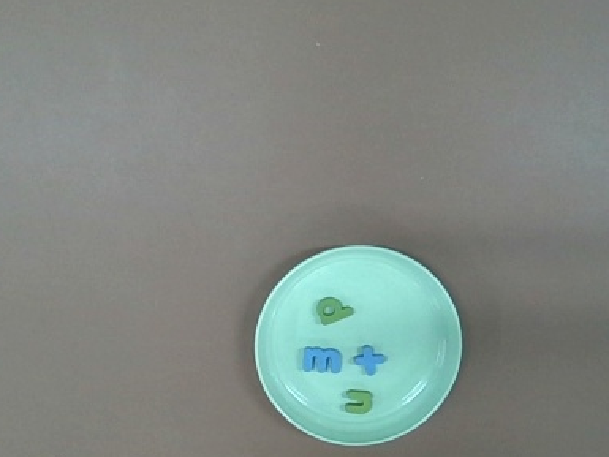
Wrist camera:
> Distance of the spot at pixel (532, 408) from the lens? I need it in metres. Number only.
0.627
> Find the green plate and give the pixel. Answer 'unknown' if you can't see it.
(424, 298)
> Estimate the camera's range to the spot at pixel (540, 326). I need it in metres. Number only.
0.620
